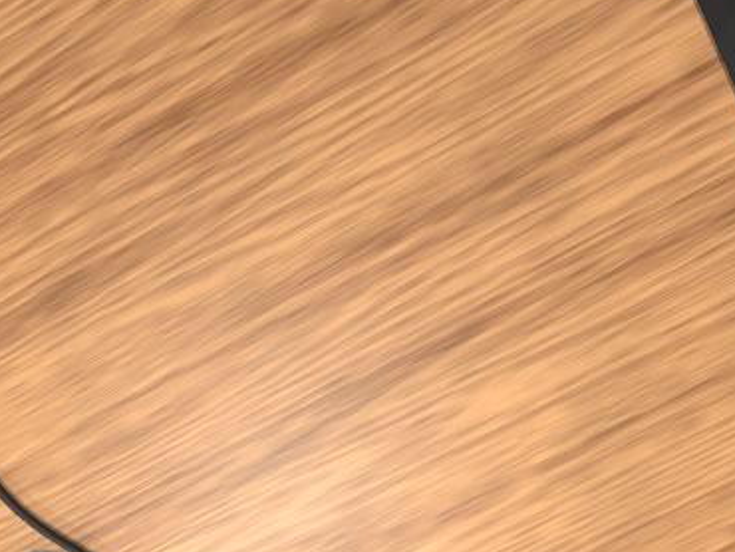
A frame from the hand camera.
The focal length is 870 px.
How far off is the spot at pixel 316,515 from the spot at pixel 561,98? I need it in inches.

7.9

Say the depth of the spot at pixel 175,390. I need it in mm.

365

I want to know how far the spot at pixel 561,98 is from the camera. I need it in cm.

34.2

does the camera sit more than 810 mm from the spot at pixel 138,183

no

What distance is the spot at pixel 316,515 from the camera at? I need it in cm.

37.5

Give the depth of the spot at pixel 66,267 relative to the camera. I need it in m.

0.357

